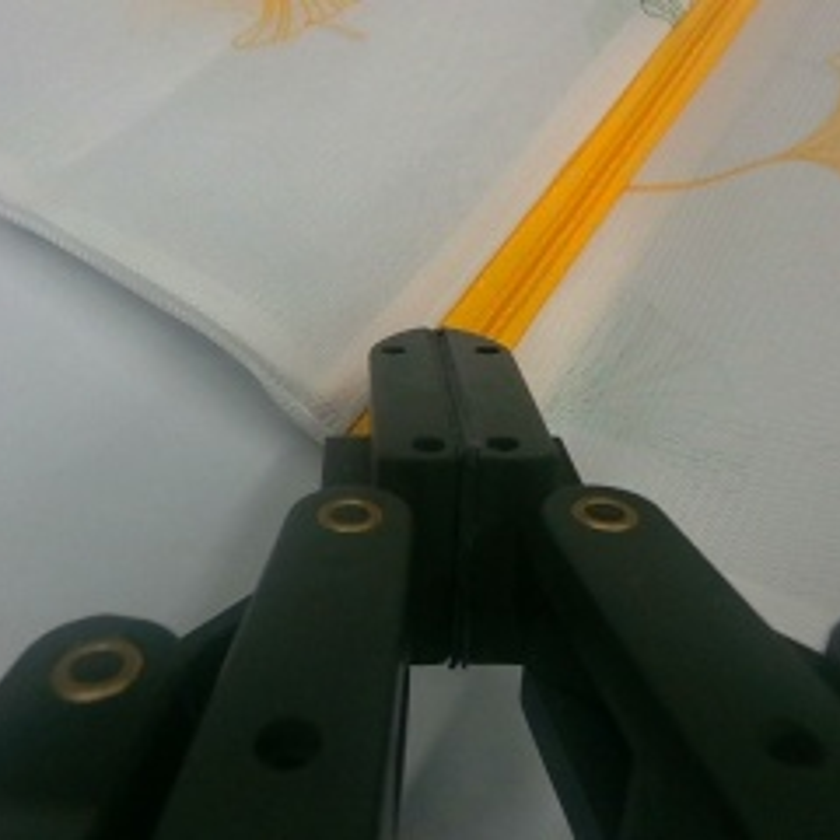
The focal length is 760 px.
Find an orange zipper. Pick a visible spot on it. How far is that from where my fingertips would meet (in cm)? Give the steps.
Where the fingertips would meet: at (418, 387), depth ≈ 10.8 cm
Orange zipper: at (596, 176), depth ≈ 14.1 cm
Forward = object depth − fingertip depth = 14.1 − 10.8 = 3.3 cm
Right of the fingertips ≈ 3.5 cm
Down from the fingertips ≈ -4.1 cm
Total distance = √(forward² + right² + down²) = √(3.3² + 3.5² + (-4.1)²) = 6.3 cm
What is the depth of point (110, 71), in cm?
14.2
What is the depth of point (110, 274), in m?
0.122
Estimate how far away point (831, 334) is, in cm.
13.1
